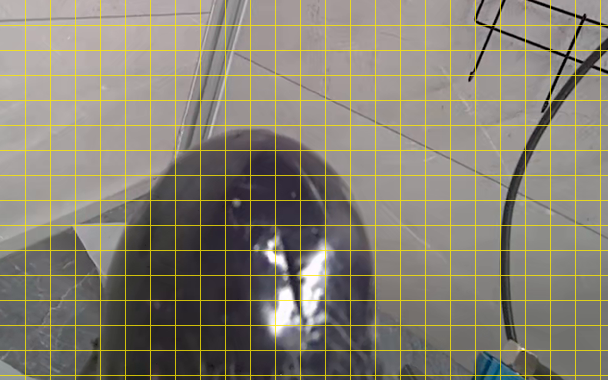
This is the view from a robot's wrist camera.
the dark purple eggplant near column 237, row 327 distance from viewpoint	7 cm
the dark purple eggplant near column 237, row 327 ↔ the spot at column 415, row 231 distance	65 cm
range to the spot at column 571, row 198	62 cm
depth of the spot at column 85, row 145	59 cm
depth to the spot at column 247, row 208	7 cm
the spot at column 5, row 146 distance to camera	48 cm
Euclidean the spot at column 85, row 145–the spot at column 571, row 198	55 cm
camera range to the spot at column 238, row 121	77 cm
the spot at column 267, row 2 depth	69 cm
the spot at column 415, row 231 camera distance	70 cm
